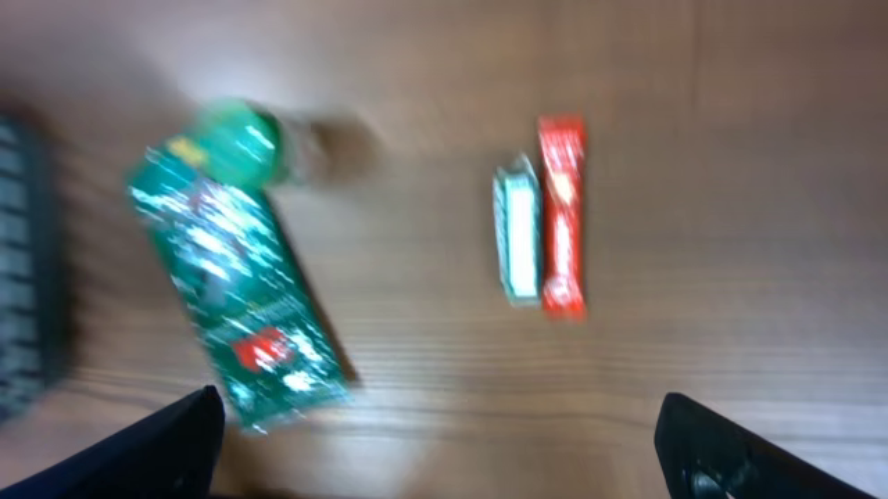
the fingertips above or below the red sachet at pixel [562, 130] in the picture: below
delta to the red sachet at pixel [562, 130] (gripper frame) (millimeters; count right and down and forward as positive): [+93, -9, +285]
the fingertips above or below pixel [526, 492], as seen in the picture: above
